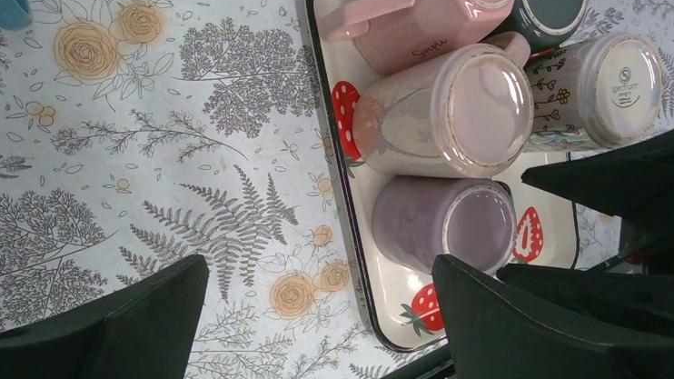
The axial distance from the jaws to the pink mug at (410,23) is 18.6 cm.
From where the picture was taken, the dark mug at (549,6) is about 29.3 cm away.
In the left-right direction, the dark mug at (549,6) is displaced from the claw by 16.9 cm to the right.
The depth of the blue mug at (1,6) is 18.5 cm.
Taken left-right from the claw, the pink mug at (410,23) is located 5.8 cm to the right.
The blue mug at (1,6) lies to the gripper's left.
In the photo, the tray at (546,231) is found to the right of the gripper.
